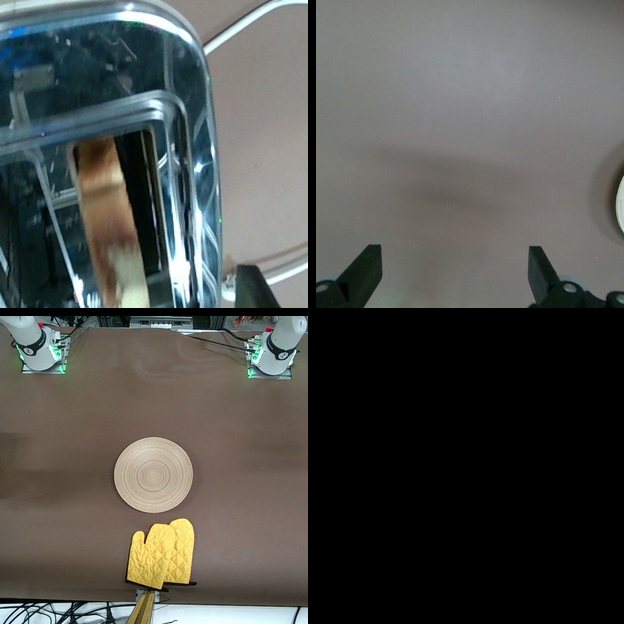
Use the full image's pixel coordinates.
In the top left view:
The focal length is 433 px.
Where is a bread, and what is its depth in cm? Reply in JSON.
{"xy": [110, 250], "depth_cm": 19.3}
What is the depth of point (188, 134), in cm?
19.9
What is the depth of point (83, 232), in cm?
20.8
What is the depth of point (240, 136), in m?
0.446
